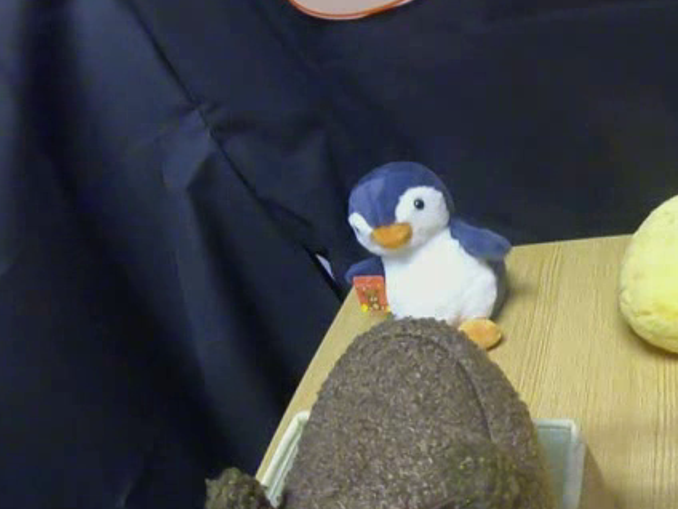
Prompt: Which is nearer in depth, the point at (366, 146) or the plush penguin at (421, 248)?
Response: The plush penguin at (421, 248) is closer.

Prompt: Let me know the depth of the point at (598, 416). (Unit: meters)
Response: The depth is 0.389 meters.

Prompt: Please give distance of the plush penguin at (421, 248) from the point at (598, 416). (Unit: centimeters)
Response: Approximately 25.0 centimeters.

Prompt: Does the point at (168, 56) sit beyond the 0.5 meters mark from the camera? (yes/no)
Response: yes

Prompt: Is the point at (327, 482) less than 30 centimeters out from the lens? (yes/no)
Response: yes

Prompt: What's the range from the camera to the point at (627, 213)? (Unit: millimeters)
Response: Its depth is about 645 millimeters.

